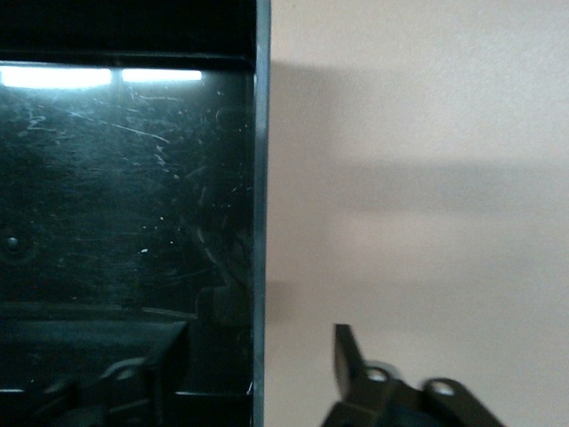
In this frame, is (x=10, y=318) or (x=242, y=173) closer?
(x=242, y=173)

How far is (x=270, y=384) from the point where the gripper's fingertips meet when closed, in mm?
100

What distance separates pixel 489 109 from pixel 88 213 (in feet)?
0.805

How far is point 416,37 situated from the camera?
18.7 centimetres

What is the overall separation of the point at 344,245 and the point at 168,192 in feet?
0.369

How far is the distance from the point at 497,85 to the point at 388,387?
0.584ft

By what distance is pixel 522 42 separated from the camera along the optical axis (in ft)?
0.617

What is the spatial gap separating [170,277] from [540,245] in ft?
0.783

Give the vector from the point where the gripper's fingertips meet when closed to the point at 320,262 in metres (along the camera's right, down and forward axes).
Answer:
(0.032, -0.029, 0.056)

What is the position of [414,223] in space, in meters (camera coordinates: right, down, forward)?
(0.080, 0.006, 0.214)

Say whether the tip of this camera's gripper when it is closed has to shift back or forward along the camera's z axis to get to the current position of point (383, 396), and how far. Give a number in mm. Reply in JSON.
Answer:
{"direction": "back", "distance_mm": 63}

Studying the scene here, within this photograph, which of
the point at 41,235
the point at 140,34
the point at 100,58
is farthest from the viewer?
the point at 41,235

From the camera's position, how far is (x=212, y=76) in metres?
0.189

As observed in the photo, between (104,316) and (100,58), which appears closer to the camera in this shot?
(100,58)

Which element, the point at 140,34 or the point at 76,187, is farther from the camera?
the point at 76,187

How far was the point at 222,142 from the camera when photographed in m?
0.198

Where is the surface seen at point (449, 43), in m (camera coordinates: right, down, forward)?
(0.090, -0.095, 0.188)

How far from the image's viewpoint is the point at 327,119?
0.197 m

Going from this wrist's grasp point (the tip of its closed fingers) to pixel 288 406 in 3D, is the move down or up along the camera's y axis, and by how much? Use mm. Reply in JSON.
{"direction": "down", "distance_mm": 80}

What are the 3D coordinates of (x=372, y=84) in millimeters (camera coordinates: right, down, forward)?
(48, -73, 193)

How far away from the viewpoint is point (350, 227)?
0.702 feet

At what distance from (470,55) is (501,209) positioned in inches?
3.69

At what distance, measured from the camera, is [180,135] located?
19.7 cm

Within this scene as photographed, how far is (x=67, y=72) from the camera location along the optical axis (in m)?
0.187

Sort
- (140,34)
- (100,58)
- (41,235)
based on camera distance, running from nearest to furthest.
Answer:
(140,34) → (100,58) → (41,235)

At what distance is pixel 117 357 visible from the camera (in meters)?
0.234
